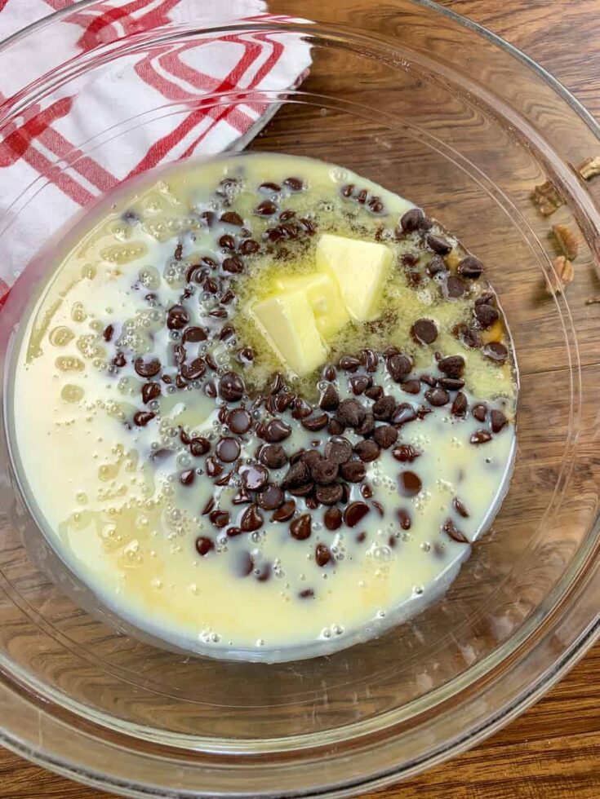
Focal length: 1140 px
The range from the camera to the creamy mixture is 16 inches.
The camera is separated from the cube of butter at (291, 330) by 16 inches.
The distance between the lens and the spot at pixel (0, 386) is 17 inches.
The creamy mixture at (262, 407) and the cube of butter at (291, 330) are 1 inch apart.
